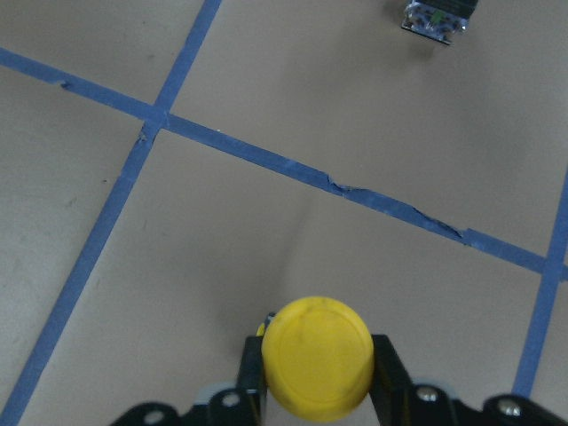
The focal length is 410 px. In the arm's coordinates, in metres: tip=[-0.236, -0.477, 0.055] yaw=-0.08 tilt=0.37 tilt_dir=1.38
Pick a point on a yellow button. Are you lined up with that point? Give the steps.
Yellow button: pixel (316, 342)
Going straight down, the gripper lands at: (316, 361)
Gap right in the picture: about -0.002 m
Gap up in the picture: about 0.008 m
Picture right, in the arm's axes = (cos(yaw), sin(yaw)) = (cos(-0.08), sin(-0.08)) = (0.997, -0.080)
Picture up, in the arm's axes = (-sin(yaw), cos(yaw)) = (0.080, 0.997)
Move = gap right * picture right + gap up * picture up = -0.002 * (0.997, -0.080) + 0.008 * (0.080, 0.997) = (-0.001, 0.008) m
Target = tip + move = (-0.236, -0.477) + (-0.001, 0.008) = (-0.237, -0.469) m
Length of the move = sqrt((-0.001)^2 + 0.008^2) = 0.008 m
Lined up (within 0.02 m)? 0.008 < 0.02, so yes
